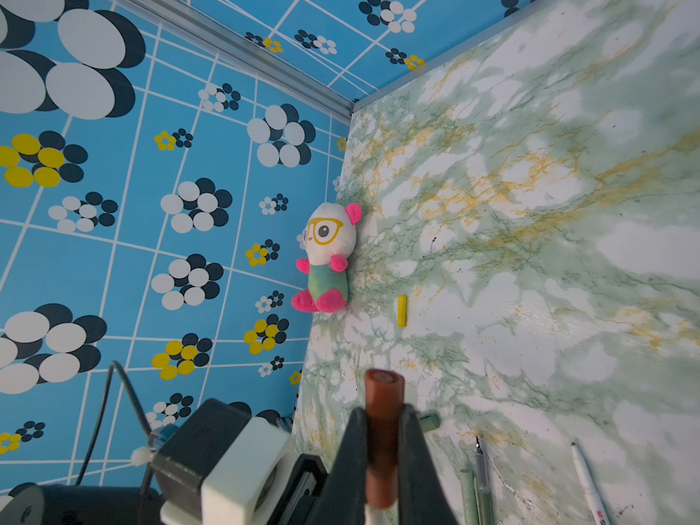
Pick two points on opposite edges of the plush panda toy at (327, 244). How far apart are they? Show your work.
Real size ≈ 18.3 cm
Edge pixels: (316, 311), (335, 203)
Size in pixels = √((335 - 316)² + (311 - 203)²) = 110 px
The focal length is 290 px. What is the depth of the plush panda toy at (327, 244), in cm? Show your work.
Depth = focal length · real size / size in pixels = 290 · 18.3 / 110 = 48.2 cm
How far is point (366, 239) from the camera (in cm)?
52.9
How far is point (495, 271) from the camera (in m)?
0.318
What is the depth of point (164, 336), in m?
0.562
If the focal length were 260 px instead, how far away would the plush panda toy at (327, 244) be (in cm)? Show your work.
Depth = focal length · real size / size in pixels = 260 · 18.3 / 110 = 43.3 cm
